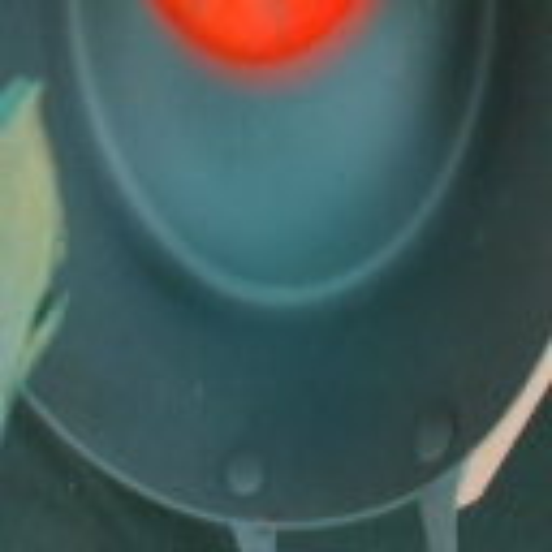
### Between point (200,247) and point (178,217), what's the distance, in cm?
0.9 cm

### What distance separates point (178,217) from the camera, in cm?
15.0 cm

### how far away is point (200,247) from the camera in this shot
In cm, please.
15.0 cm

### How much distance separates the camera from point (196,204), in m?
0.149 m

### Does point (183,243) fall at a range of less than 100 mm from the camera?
no

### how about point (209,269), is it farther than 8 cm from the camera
yes

